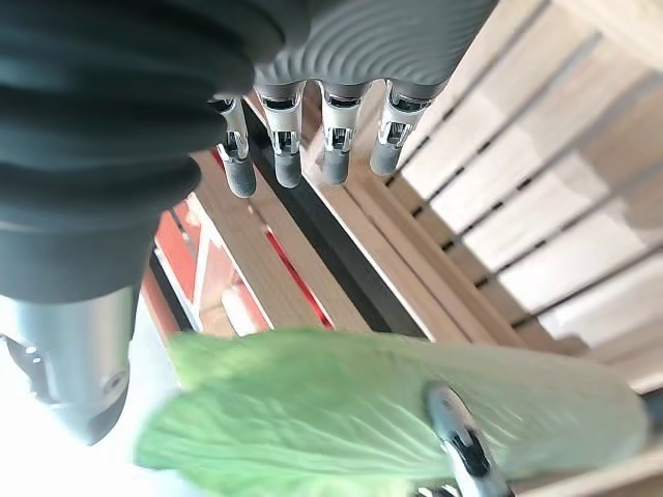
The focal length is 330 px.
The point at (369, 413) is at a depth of 0.125 m.
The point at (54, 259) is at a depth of 0.053 m.
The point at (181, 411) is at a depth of 0.115 m.
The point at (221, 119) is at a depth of 0.064 m.
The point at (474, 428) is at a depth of 0.114 m.
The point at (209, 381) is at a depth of 0.112 m.
